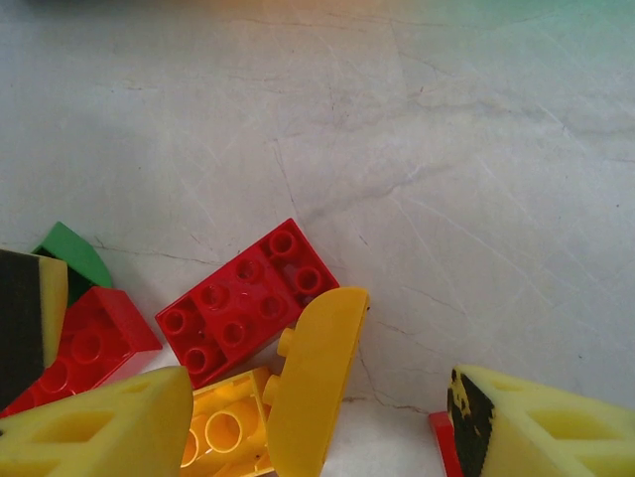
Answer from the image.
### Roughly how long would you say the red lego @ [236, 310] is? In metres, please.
0.062

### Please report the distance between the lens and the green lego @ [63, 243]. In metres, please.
0.159

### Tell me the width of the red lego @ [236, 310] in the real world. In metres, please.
0.032

